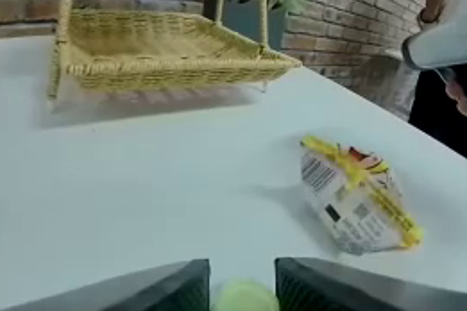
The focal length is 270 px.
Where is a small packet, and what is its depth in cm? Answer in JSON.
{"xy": [351, 188], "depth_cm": 14.5}
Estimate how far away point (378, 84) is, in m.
1.528
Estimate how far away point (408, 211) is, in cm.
19.3
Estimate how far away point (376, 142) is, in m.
0.288
